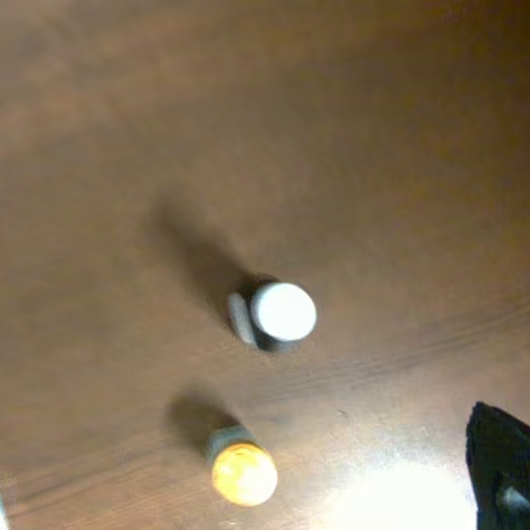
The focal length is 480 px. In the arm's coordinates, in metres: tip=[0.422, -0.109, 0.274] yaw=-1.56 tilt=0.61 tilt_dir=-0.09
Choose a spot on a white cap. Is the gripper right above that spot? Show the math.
White cap: at (283, 304)
Going straight down, the gripper lands at: (177, 371)
Gap right in the image ≈ 0.056 m
Gap up in the image ≈ 0.042 m
Image right, in the arm's axes = (cos(yaw), sin(yaw)) = (cos(-1.56), sin(-1.56)) = (0.011, -1.000)
Image up, in the arm's axes = (-sin(yaw), cos(yaw)) = (1.000, 0.011)
Move = gap right × image right + gap up × image up = 0.056 × (0.011, -1.000) + 0.042 × (1.000, 0.011) = (0.043, -0.056) m
New position = tip + move = (0.422, -0.109) + (0.043, -0.056) = (0.465, -0.165) m
Length of the move = √(0.043² + (-0.056)²) = 0.071 m
Lined up (within 0.02 m)? 0.071 ≥ 0.02, so no
